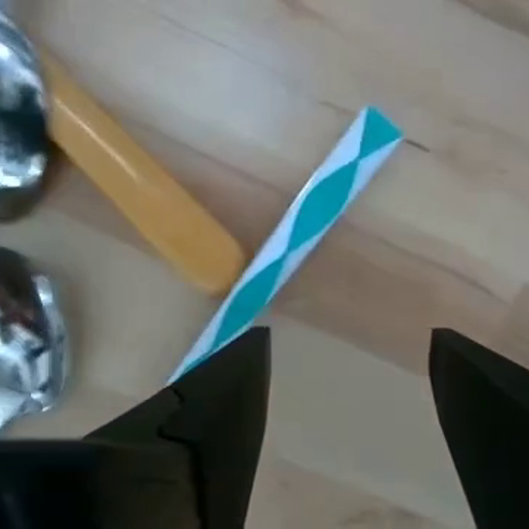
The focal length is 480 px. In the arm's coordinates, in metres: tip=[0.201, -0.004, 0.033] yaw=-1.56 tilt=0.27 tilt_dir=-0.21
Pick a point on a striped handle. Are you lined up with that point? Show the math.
Striped handle: at (288, 252)
Going straight down, the gripper lands at: (334, 313)
Error right in the image ~ -0.015 m
Error up in the image ~ 0.020 m
Image right, in the arm's axes = (cos(yaw), sin(yaw)) = (cos(-1.56), sin(-1.56)) = (0.011, -1.000)
Image up, in the arm's axes = (-sin(yaw), cos(yaw)) = (1.000, 0.011)
Move = error right * image right + error up * image up = -0.015 * (0.011, -1.000) + 0.020 * (1.000, 0.011) = (0.020, 0.015) m
Target = tip + move = (0.201, -0.004) + (0.020, 0.015) = (0.221, 0.011) m
Distance to move = sqrt(0.020**2 + 0.015**2) = 0.025 m
Lined up (within 0.02 m)? 0.025 >= 0.02, so no
